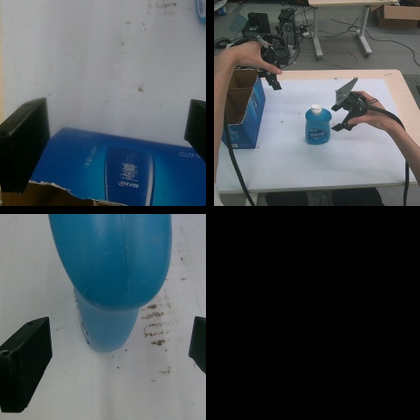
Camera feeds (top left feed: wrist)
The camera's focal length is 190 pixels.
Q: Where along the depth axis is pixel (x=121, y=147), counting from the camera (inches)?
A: About 11.0 in.
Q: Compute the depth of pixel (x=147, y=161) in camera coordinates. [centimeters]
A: Roughly 24.7 cm from the viewpoint.
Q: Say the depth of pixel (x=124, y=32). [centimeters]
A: Roughly 28.4 cm.
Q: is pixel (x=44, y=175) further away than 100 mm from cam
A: Yes
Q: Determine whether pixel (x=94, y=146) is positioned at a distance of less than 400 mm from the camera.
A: Yes
